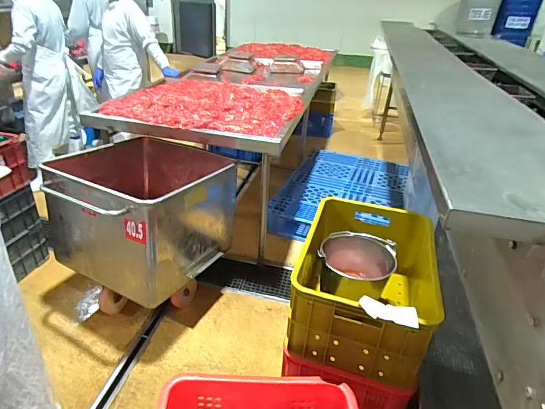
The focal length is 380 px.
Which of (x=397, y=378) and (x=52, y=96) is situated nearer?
(x=397, y=378)

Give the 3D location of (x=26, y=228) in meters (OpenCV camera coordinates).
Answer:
(-1.191, 0.118, 1.741)

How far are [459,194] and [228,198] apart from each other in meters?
1.297

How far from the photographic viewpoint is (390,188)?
275.5 cm

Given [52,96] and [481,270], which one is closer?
[481,270]

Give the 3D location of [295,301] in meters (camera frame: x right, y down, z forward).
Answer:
(0.056, 0.249, 0.980)

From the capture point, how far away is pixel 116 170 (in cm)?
180.8

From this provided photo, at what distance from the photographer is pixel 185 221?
1506 mm

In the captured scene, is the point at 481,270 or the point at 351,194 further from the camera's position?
the point at 351,194

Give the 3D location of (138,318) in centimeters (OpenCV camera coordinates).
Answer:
(-60.8, 51.8, 167.1)

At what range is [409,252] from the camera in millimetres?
1338

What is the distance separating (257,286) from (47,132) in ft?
5.432

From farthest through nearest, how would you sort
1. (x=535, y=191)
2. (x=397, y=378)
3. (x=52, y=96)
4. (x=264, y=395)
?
(x=52, y=96), (x=397, y=378), (x=264, y=395), (x=535, y=191)

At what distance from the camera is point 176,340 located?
164.3cm

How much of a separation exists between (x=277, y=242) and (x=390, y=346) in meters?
1.458

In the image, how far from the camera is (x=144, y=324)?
65.96 inches

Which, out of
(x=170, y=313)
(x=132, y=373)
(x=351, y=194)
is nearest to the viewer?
(x=132, y=373)

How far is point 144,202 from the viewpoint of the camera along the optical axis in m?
1.278

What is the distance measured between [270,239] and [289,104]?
824 millimetres

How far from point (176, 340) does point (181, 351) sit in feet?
0.194

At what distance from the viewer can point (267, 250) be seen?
2340 millimetres

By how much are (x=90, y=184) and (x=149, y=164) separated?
1.943 ft

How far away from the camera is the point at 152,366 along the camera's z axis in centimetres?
151.9
